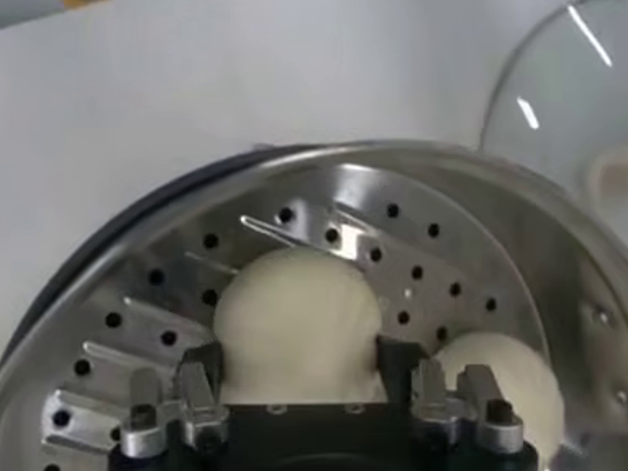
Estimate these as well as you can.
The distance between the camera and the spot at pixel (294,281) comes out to 229 mm.
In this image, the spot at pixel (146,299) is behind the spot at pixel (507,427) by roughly 71 mm.
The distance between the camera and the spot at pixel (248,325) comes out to 224 mm.
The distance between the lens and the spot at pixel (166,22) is 356 mm.
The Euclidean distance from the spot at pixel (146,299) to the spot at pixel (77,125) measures 176 mm.
